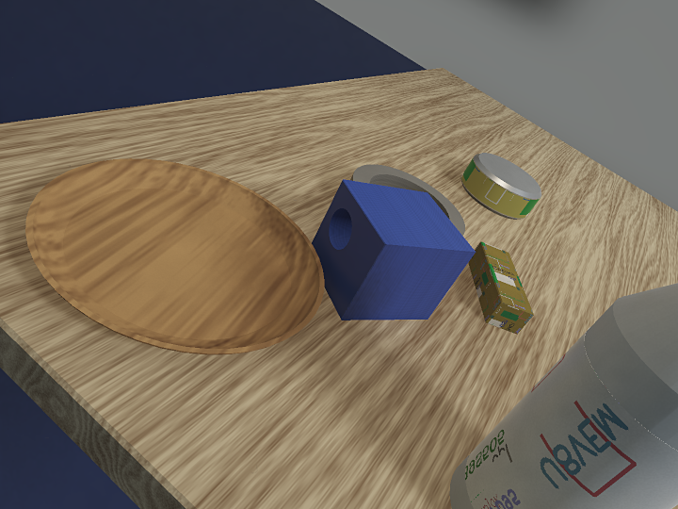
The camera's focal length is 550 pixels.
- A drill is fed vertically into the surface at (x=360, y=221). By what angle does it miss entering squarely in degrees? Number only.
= 90
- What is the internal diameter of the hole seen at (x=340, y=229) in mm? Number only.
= 27
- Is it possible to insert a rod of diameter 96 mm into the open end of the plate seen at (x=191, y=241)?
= Yes.
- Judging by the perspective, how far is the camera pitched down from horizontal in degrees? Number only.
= 32
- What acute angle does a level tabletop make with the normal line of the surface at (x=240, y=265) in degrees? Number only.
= 90
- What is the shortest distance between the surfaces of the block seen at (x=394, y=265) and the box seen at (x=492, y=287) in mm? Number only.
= 55
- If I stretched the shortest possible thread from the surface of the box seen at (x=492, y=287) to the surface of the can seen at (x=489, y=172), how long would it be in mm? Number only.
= 120
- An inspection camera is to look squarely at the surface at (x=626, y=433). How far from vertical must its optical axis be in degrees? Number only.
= 90
